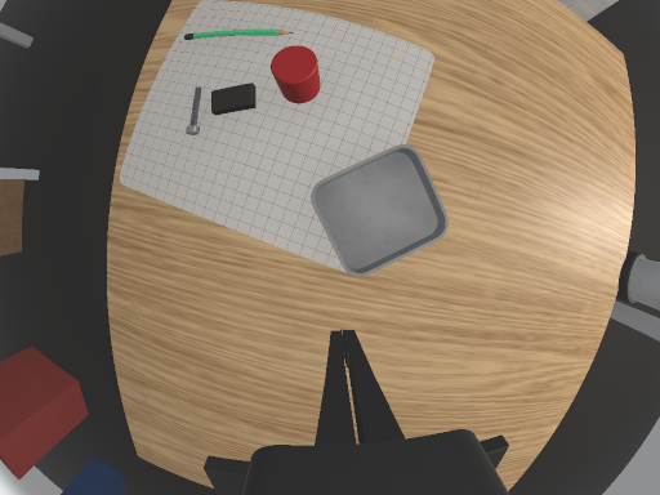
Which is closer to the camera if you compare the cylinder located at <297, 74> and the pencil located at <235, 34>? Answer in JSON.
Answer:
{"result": "cylinder"}
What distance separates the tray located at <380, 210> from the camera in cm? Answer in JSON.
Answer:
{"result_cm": 26.9}
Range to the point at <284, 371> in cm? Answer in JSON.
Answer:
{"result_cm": 30.0}
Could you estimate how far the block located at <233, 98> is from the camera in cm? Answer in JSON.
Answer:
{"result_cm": 24.6}
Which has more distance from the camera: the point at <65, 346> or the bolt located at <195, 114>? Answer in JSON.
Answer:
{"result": "point at <65, 346>"}
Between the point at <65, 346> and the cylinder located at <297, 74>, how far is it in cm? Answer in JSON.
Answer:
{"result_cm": 183.7}
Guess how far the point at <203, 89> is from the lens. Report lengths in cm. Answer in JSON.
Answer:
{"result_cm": 25.7}
